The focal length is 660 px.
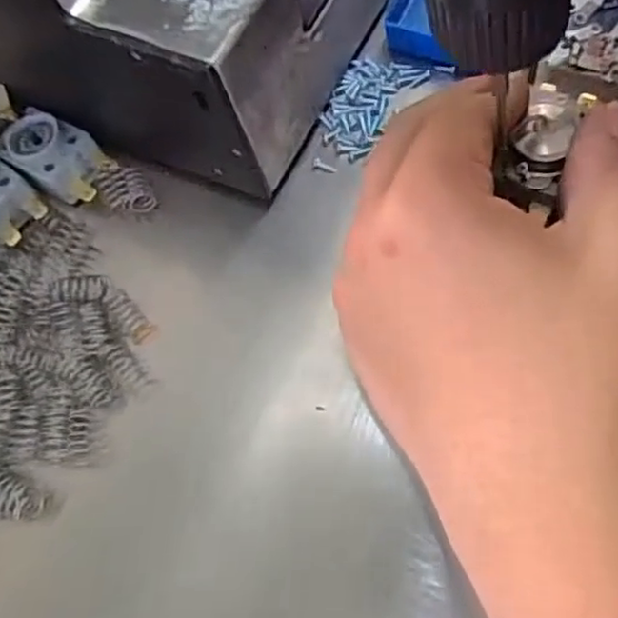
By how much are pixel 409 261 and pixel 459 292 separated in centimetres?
1.5

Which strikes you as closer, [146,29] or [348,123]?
[146,29]

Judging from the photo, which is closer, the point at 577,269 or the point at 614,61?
the point at 577,269

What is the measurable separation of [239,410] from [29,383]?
23.9 centimetres

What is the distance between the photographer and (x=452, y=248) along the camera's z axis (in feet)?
0.523

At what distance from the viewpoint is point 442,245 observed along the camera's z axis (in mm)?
159

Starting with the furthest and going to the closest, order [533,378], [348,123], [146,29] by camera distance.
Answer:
1. [348,123]
2. [146,29]
3. [533,378]

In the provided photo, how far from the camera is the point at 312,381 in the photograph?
0.493 m

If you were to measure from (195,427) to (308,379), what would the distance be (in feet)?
0.287

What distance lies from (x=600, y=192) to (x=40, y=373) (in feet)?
0.664

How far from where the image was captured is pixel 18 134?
0.277 metres

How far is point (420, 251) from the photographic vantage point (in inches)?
6.37

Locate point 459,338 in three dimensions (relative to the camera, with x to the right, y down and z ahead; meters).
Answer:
(0.038, 0.007, 0.162)

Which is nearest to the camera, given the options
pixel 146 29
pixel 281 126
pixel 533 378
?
pixel 533 378

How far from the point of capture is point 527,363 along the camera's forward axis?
16.0 centimetres

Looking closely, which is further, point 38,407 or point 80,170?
point 80,170

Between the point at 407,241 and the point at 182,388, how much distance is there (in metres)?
0.338

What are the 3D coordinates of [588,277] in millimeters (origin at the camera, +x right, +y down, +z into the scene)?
(75, -8, 170)

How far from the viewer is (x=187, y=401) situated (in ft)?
1.549

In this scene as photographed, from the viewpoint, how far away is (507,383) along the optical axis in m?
0.160

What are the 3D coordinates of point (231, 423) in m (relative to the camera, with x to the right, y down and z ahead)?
(-0.054, 0.081, 0.471)

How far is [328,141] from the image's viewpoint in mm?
272

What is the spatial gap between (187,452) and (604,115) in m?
0.348
